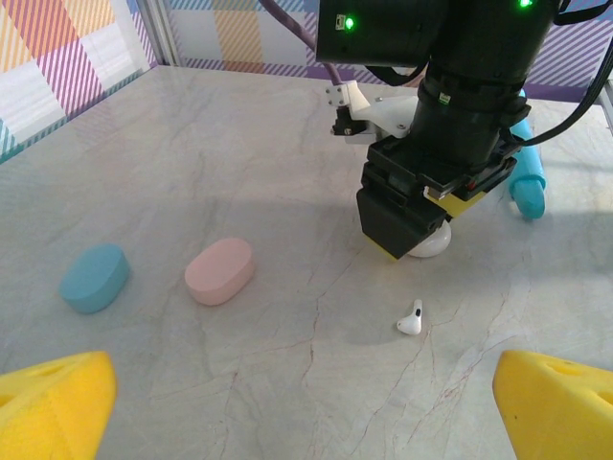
Side to side, the width of the pink charging case at (220, 272) is about 6 cm.
The turquoise tube at (527, 181) appears at a camera distance of 34 cm.
